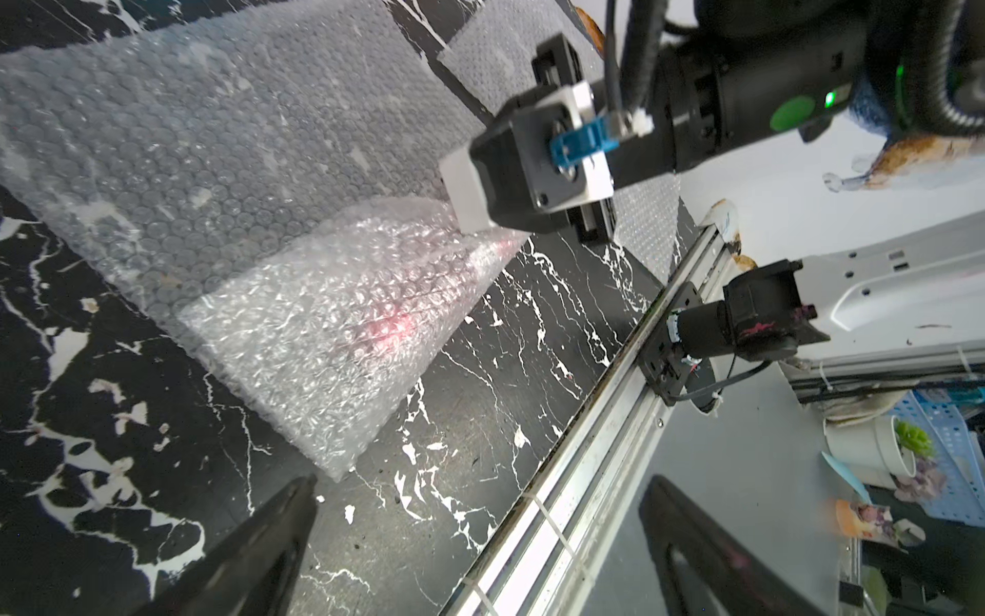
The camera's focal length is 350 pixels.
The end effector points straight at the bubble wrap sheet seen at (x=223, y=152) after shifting 17.0 centimeters left and 6.7 centimeters up.
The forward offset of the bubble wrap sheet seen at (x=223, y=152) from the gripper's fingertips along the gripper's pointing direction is 18.3 centimeters.
